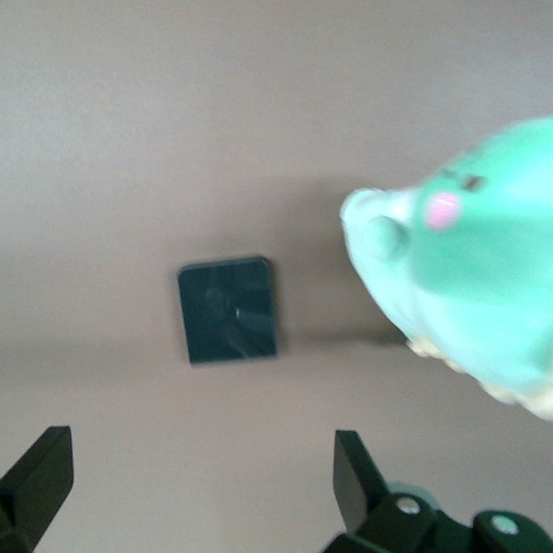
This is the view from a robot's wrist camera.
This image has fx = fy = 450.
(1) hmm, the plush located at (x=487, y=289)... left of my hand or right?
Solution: The answer is right.
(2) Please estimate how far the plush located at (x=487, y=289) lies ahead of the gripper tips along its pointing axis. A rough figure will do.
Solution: Approximately 3 centimetres.
